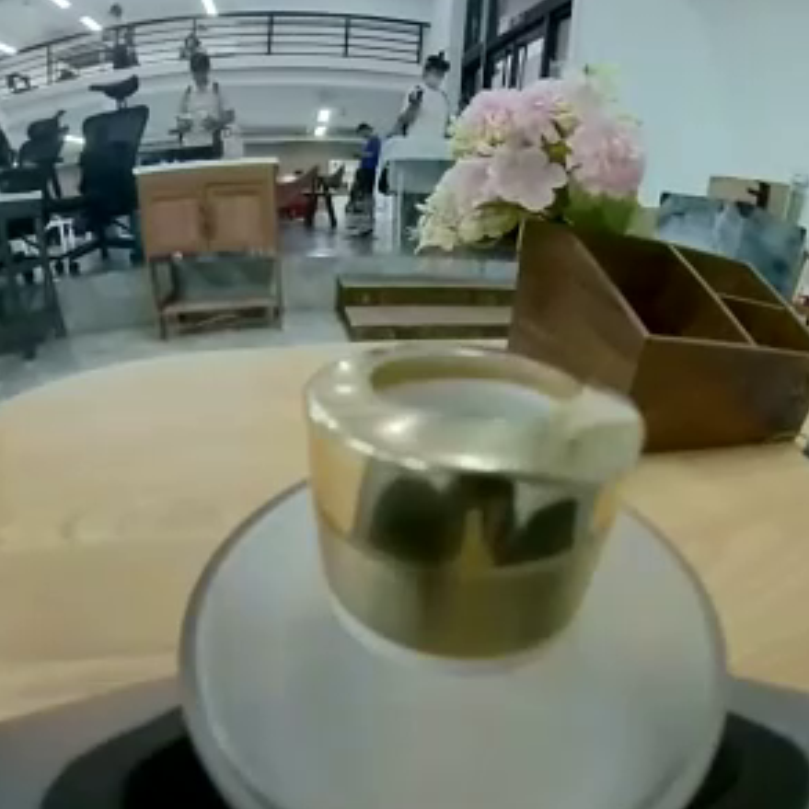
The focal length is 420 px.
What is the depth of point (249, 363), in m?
0.302
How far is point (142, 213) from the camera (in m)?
1.344
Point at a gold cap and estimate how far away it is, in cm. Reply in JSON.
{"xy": [421, 528], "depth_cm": 7.0}
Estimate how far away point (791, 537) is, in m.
0.169
